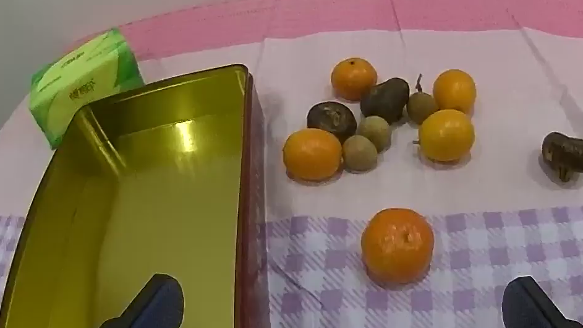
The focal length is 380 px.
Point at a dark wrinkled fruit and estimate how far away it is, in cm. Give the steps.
Position in the image: (331, 117)
Edges: (311, 109), (356, 130)
Size in the image = sqrt((356 - 311)^2 + (130 - 109)^2) = 50 px
Real size: about 3.8 cm
Distance from the camera = focal length * real size / size in the image = 380 * 3.8 / 50 = 28.9 cm
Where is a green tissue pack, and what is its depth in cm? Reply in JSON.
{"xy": [97, 70], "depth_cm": 32.4}
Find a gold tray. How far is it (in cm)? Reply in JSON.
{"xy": [153, 181], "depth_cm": 28.0}
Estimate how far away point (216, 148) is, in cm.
29.6
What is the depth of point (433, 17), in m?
0.416
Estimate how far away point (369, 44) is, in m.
0.382
